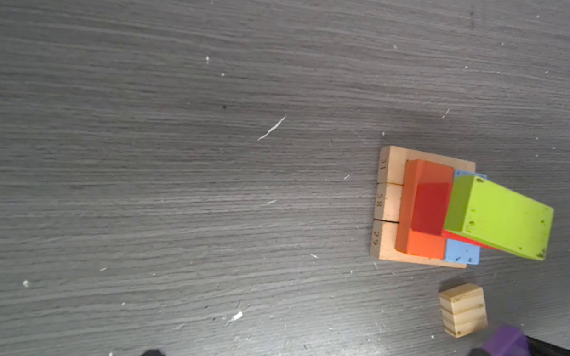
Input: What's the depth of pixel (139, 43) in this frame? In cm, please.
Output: 19.7 centimeters
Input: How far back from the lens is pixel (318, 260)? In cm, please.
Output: 21.1 centimeters
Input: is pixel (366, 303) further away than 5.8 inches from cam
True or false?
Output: true
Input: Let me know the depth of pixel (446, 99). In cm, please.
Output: 24.0 centimeters
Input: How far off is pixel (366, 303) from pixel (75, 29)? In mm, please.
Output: 244 millimeters
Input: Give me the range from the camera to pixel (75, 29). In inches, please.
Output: 7.5 inches
